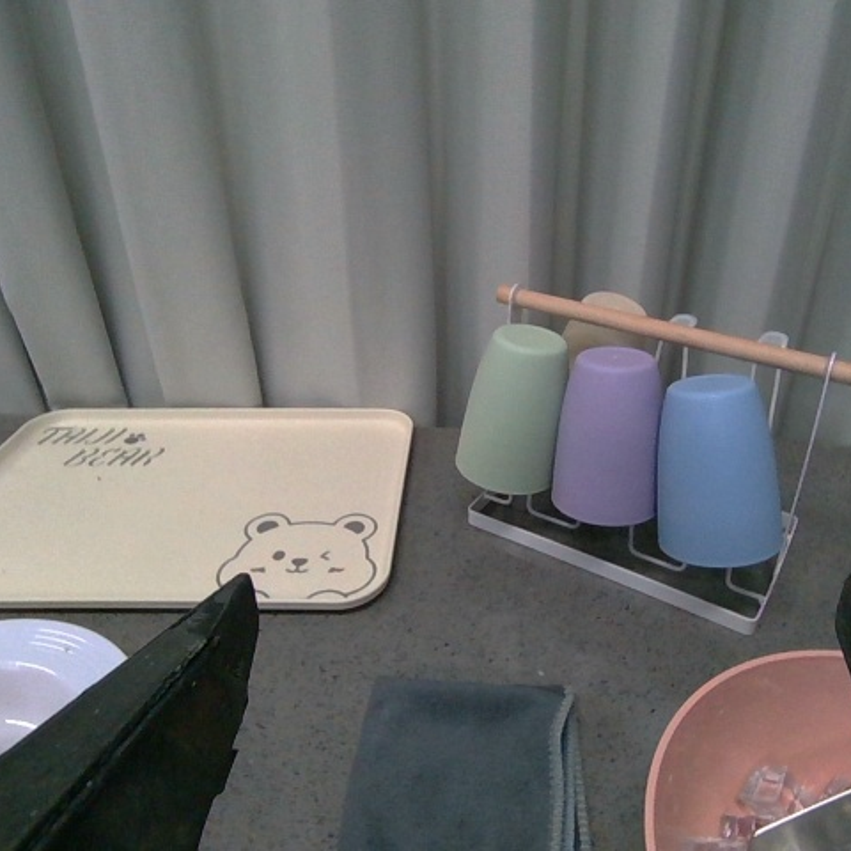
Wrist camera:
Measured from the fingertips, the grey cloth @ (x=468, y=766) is 31.6 cm away.
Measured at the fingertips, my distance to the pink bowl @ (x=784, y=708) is 29.2 cm.
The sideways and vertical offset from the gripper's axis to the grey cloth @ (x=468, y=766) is 1.2 cm left and 27.2 cm down.
